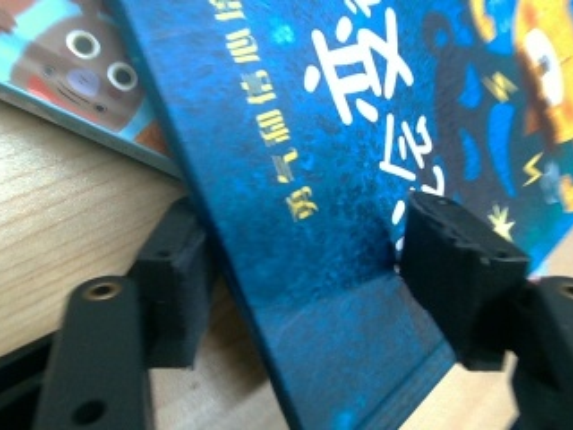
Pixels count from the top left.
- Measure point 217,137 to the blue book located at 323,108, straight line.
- Approximately 29 mm.
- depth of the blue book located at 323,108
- Approximately 93 mm.
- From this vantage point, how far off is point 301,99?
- 90 mm from the camera.
